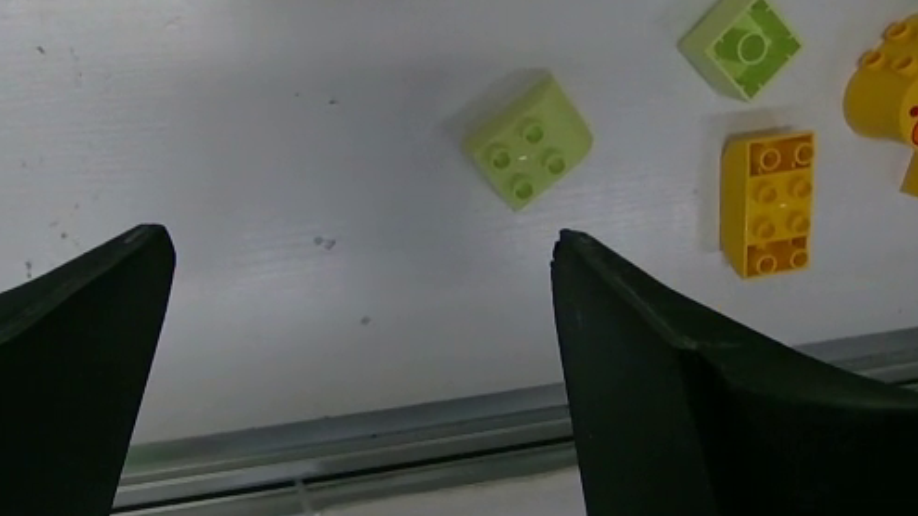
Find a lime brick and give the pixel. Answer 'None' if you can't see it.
529,138
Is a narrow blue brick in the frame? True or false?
false
